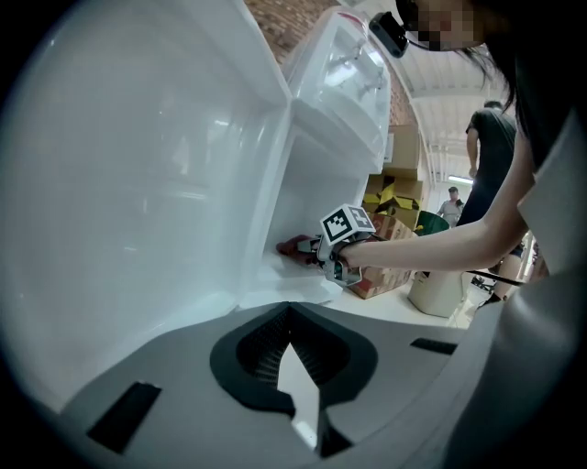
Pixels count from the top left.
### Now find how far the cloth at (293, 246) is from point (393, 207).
0.517 m

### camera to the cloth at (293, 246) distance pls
0.396 m

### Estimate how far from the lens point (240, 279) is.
0.196 m

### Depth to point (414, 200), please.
0.501 m

